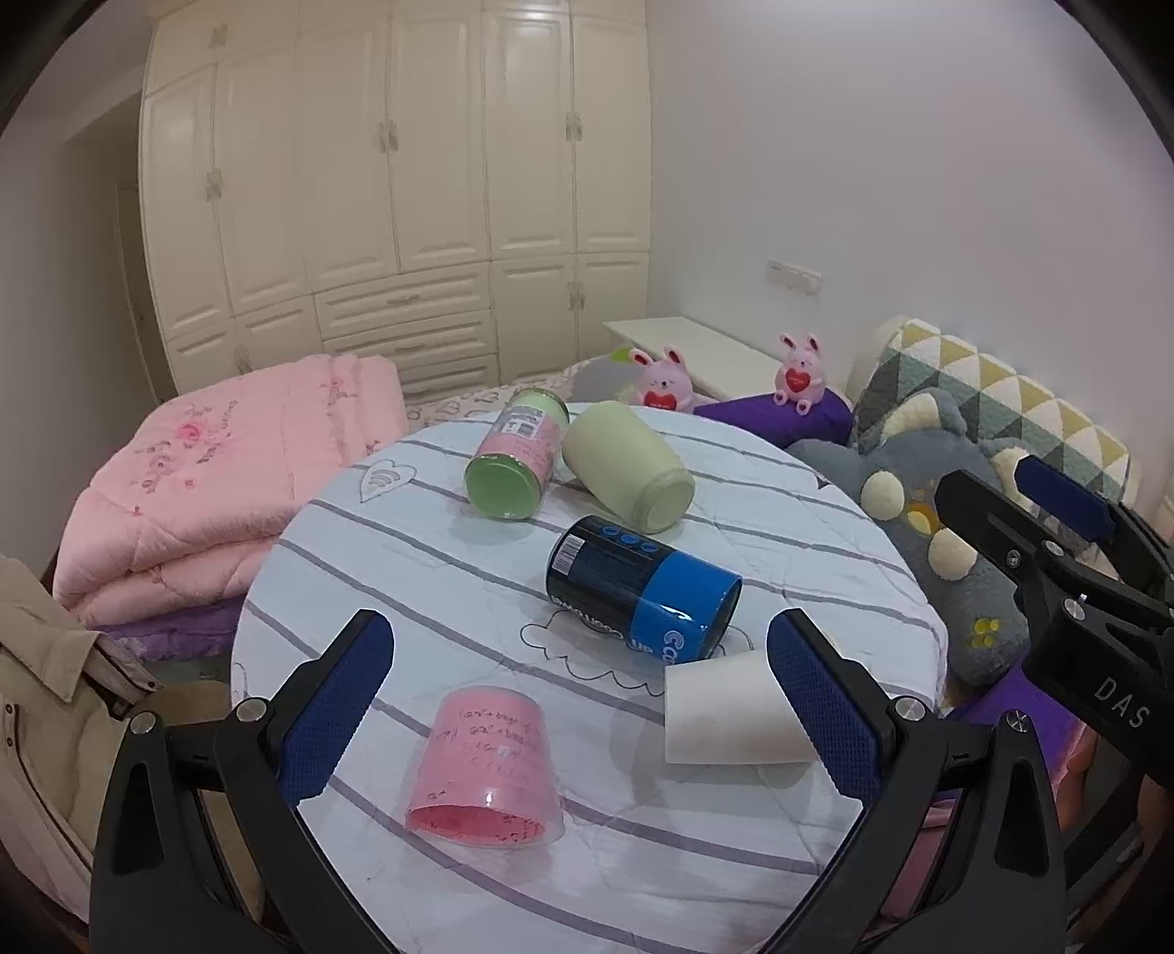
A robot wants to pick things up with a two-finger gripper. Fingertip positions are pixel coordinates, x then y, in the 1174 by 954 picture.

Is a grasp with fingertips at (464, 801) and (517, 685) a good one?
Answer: No

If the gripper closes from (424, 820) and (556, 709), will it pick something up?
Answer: No

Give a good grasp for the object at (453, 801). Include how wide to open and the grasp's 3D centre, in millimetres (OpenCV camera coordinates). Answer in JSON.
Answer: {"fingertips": [[408, 748], [586, 776]], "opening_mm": 87, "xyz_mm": [-39, 132, 178]}

